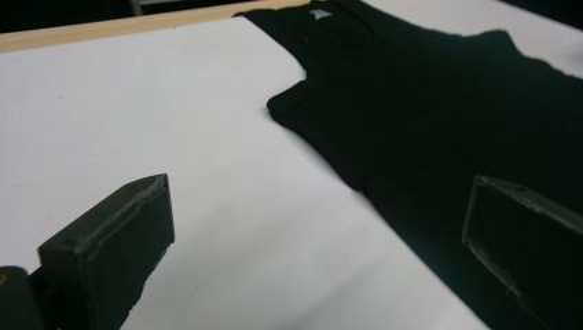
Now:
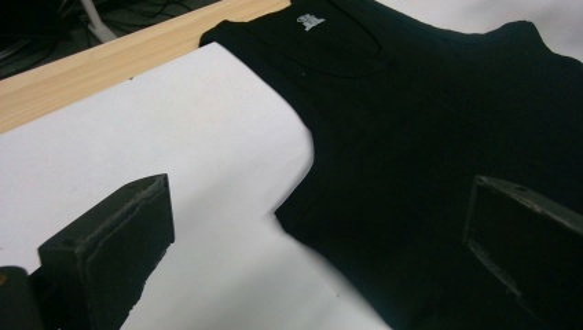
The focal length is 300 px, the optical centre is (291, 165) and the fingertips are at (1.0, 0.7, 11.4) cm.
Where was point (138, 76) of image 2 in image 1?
[180, 26]
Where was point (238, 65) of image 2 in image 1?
[258, 30]
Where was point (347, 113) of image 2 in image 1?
[338, 64]
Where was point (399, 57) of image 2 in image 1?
[388, 40]
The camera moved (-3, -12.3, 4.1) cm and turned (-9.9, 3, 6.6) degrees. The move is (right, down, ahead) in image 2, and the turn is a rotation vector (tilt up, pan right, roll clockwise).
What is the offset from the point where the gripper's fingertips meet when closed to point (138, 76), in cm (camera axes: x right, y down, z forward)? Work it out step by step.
In image 1: (180, 26)
Lens distortion: small
Corrected for the turn = (180, 26) rotated by (9.9, -3, -6.6) degrees = (129, -30)
Shift in y = -30 - 76 = -106 px
Pixels from centre = -30 - 165 = -195 px
Depth = (focal length * move down - pixels from centre * move ahead) / shift = (300 * (-12.3) - (-195) * 4.1) / (-106) = (-3690 - (-799.5)) / (-106) = -2890.5 / (-106) = 27.3 cm
Right of the camera: about -14.1 cm
Down from the camera: about -8.2 cm
Offset = (right, down, depth) - fingertips = (-14.1, -8.2, 27.3) - (1.0, 0.7, 11.4) = (-15.1, -8.9, 15.9) cm
Is that point where the fingertips would close? no
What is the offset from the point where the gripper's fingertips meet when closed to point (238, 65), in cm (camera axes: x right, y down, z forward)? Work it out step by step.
In image 1: (258, 30)
Lens distortion: small
Corrected for the turn = (258, 30) rotated by (9.9, -3, -6.6) degrees = (218, -33)
Shift in y = -33 - 65 = -98 px
Pixels from centre = -33 - 165 = -198 px
Depth = (focal length * move down - pixels from centre * move ahead) / shift = (300 * (-12.3) - (-198) * 4.1) / (-98) = (-3690 - (-811.8)) / (-98) = -2878.2 / (-98) = 29.4 cm
Right of the camera = (x - centre x) * depth / focal length = (238 - 291) * 29.4 / 300 = -5.2 cm
Down from the camera = (y - centre y) * depth / focal length = (65 - 165) * 29.4 / 300 = -9.8 cm
Offset = (right, down, depth) - fingertips = (-5.2, -9.8, 29.4) - (1.0, 0.7, 11.4) = (-6.2, -10.5, 18.0) cm
Is that point where the fingertips would close? no
